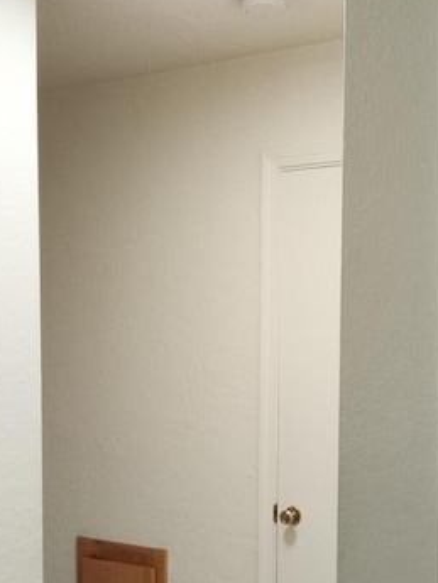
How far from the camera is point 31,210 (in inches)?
101

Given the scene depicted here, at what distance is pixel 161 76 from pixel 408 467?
2.18 meters

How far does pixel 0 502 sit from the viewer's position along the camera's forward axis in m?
2.42

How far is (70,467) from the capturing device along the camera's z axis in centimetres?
381

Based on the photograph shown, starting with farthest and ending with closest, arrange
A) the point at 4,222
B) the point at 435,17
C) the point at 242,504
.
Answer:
the point at 242,504, the point at 4,222, the point at 435,17

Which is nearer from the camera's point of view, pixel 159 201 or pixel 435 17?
pixel 435 17

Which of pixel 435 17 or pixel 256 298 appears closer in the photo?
pixel 435 17

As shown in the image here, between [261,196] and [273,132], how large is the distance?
21 centimetres

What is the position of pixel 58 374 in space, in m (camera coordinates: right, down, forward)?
(-0.63, 0.33, 3.86)

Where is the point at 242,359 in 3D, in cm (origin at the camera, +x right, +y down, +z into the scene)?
(8, 23, 337)

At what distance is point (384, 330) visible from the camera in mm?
1822

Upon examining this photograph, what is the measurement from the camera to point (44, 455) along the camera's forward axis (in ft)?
12.8

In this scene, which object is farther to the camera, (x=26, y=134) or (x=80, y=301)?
(x=80, y=301)

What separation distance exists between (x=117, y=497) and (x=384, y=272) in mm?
2110

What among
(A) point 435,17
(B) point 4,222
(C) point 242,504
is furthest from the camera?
(C) point 242,504

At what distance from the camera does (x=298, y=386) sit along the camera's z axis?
3.25 meters

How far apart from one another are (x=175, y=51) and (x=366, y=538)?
1999 millimetres

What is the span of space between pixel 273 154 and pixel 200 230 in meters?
0.38

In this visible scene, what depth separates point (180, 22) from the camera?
302 cm

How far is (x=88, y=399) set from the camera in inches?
148

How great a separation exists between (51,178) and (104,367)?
0.77 metres

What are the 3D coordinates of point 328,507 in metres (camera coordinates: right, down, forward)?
(0.36, 0.70, 3.14)

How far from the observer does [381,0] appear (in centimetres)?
187
